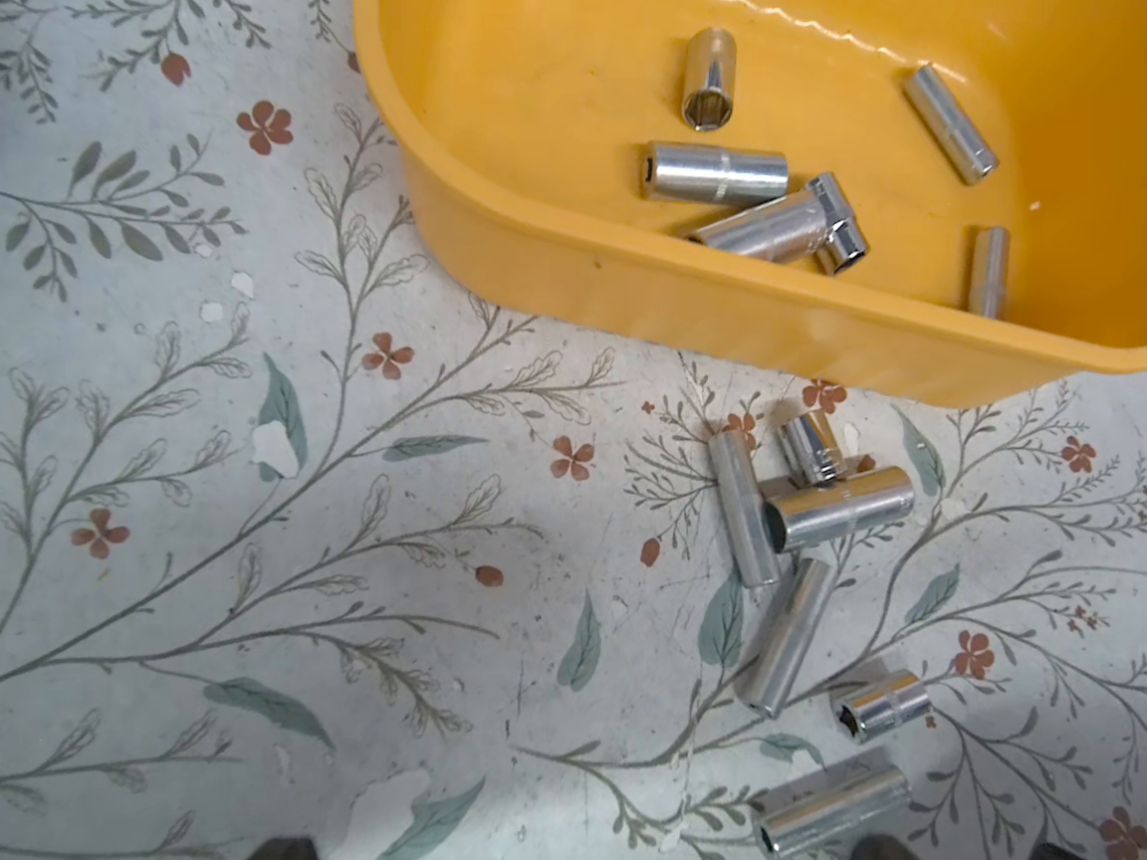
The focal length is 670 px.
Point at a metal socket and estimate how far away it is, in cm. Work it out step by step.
Location: (933, 99)
Edges: (913, 74), (986, 176)
Span in pixels = √((986 − 913)² + (176 − 74)²) = 125 px
Real span ≈ 4.6 cm
Distance = focal length × real span / span in pixels = 670 × 4.6 / 125 = 24.7 cm
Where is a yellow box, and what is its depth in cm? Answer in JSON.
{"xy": [535, 12], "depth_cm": 23.3}
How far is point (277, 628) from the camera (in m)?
0.178
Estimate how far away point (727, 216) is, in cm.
23.3
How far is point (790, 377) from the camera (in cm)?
22.7
